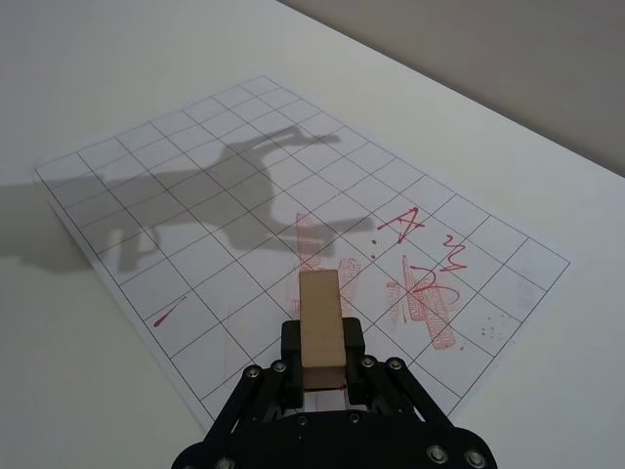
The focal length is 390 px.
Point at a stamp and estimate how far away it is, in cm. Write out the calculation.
Position in the image: (320, 322)
Endpoints: (317, 269), (325, 390)
Size in the image = √((325 - 317)² + (390 - 269)²) = 121 px
Real size ≈ 5.2 cm
Depth = focal length × real size / size in the image = 390 × 5.2 / 121 = 16.8 cm
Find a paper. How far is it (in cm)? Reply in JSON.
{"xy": [195, 195], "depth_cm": 24.9}
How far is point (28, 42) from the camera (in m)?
0.36
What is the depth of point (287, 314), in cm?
19.9
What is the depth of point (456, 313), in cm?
19.8
